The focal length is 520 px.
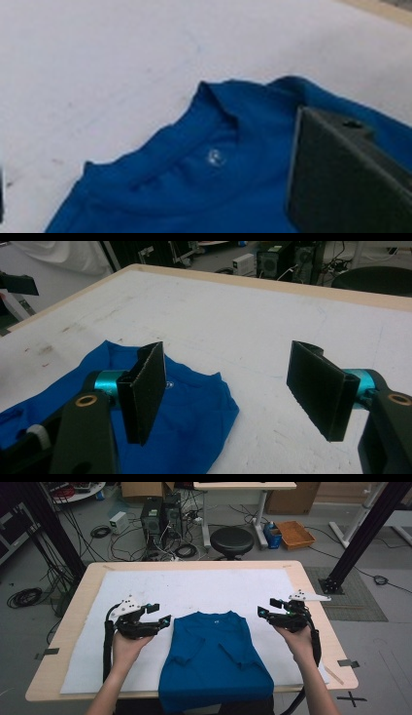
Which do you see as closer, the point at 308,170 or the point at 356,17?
the point at 308,170

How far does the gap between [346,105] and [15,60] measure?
9.04 inches

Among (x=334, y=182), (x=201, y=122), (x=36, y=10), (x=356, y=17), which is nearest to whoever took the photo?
(x=334, y=182)

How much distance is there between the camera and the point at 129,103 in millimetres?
348

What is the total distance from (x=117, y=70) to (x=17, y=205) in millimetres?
152

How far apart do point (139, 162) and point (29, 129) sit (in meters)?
0.071

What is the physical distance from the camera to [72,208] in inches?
9.85

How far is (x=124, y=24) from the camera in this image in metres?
0.438

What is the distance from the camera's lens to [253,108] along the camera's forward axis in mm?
364

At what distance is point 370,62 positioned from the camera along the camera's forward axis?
1.543 feet

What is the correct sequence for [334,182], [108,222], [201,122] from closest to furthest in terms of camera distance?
[334,182] → [108,222] → [201,122]

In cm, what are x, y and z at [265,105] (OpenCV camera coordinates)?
(3.8, -0.7, 36.9)

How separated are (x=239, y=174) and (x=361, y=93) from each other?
0.160 meters

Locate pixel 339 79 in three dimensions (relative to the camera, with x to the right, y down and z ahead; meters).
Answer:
(0.101, -0.028, 0.436)

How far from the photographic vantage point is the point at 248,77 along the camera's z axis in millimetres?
408

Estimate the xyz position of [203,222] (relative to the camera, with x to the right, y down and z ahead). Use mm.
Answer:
(-2, 55, 271)

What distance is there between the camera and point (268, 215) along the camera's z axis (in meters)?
0.288

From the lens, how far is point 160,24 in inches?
17.76

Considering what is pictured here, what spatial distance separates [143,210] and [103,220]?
0.89 inches

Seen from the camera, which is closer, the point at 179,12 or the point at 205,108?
the point at 205,108

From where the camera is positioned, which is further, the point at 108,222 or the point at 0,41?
the point at 0,41

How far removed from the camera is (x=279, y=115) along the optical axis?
1.203 ft

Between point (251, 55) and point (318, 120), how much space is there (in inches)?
13.20
